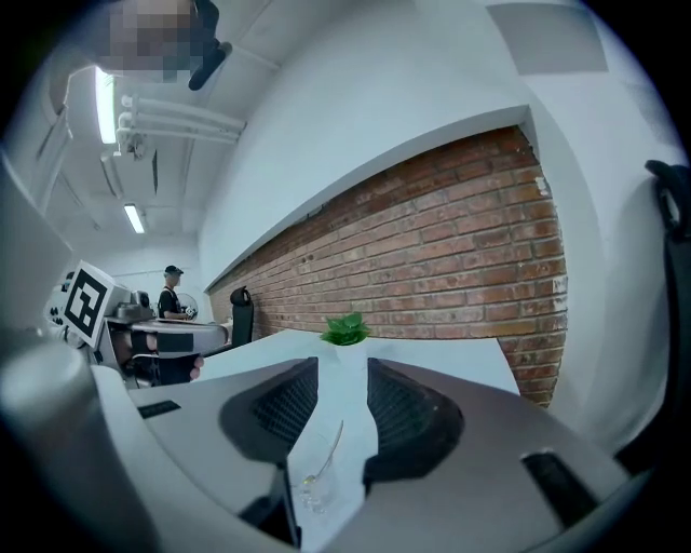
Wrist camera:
the brick wall seen at (455, 259) camera depth: 47.9 cm
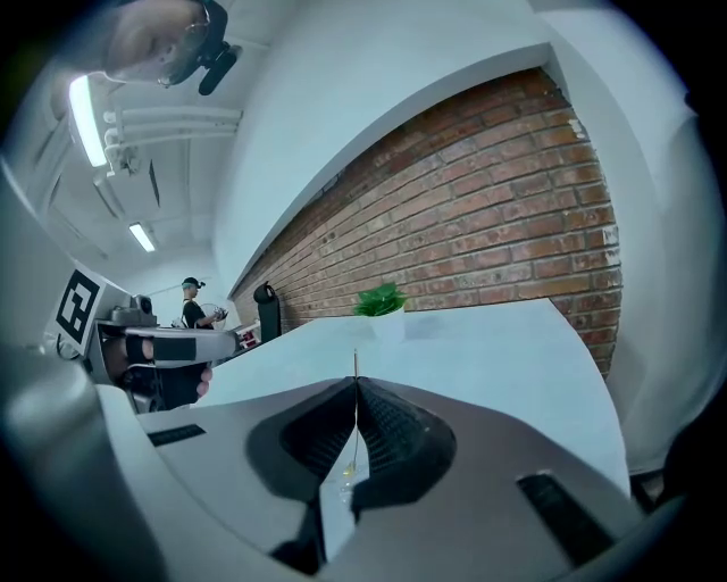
pixel (258, 337) camera depth: 198.9 cm
